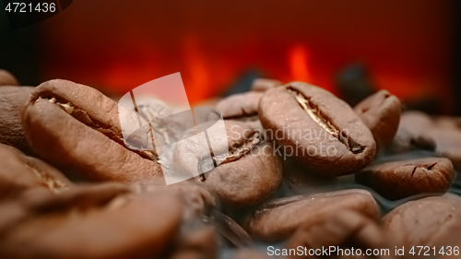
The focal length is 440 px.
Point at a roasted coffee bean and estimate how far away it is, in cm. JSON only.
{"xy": [84, 134], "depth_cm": 3.2}
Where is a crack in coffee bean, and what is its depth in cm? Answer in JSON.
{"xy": [98, 127], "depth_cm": 3.4}
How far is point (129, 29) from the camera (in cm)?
4.4
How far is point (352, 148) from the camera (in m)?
0.036
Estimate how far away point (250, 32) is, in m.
0.051
